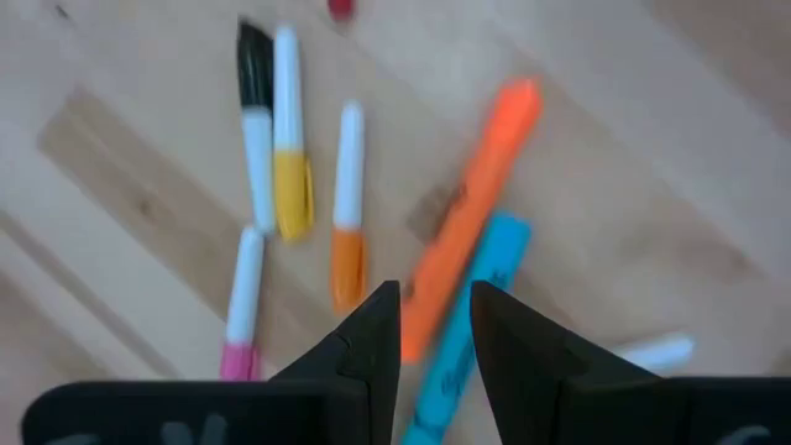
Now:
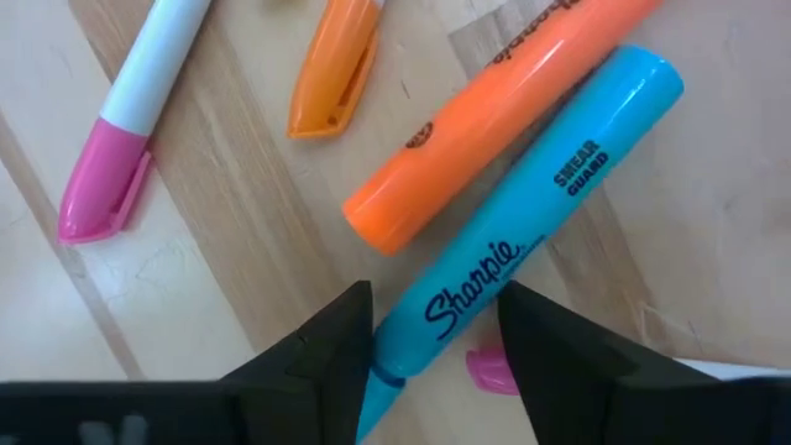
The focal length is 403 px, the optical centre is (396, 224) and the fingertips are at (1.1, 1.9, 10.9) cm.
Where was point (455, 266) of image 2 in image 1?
[448, 359]
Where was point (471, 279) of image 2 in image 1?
[459, 363]
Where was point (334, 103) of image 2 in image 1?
[355, 280]
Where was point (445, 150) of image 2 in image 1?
[424, 298]
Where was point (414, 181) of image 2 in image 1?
[414, 319]
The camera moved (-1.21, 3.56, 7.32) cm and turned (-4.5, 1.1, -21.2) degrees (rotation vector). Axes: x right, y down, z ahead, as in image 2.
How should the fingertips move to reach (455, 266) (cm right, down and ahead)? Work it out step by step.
Same point in image 1: (448, 359)
Lens distortion: small
Without the rotation = (448, 359) rotated by (4.5, -1.1, 21.2) degrees = (394, 333)
Parallax in y = 333 - 266 = 67 px
Pixels from centre = 333 - 224 = 109 px
Depth = (focal length * move down - pixels from centre * move ahead) / parallax = (403 * 3.56 - 109 * 7.32) / 67 = (1434.68 - 797.88) / 67 = 636.8 / 67 = 9.5 cm
Right of the camera = (x - centre x) * depth / focal length = (455 - 396) * 9.5 / 403 = 1.4 cm
Down from the camera = (y - centre y) * depth / focal length = (266 - 224) * 9.5 / 403 = 1.0 cm
Offset = (right, down, depth) - fingertips = (1.4, 1.0, 9.5) - (1.1, 1.9, 10.9) = (0.3, -0.9, -1.4) cm
Would closing now pinch that exact spot? maybe
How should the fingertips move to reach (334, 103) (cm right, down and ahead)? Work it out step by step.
Same point in image 1: (355, 280)
Lens distortion: small
Without the rotation = (355, 280) rotated by (4.5, -1.1, 21.2) degrees = (336, 229)
Parallax in y = 229 - 103 = 126 px
Pixels from centre = 229 - 224 = 5 px
Depth = (focal length * move down - pixels from centre * move ahead) / parallax = (403 * 3.56 - 5 * 7.32) / 126 = (1434.68 - 36.6) / 126 = 1398.08 / 126 = 11.1 cm
Right of the camera = (x - centre x) * depth / focal length = (334 - 396) * 11.1 / 403 = -1.7 cm
Down from the camera = (y - centre y) * depth / focal length = (103 - 224) * 11.1 / 403 = -3.3 cm
Offset = (right, down, depth) - fingertips = (-1.7, -3.3, 11.1) - (1.1, 1.9, 10.9) = (-2.8, -5.2, 0.2) cm
Would closing now pinch that exact spot? no
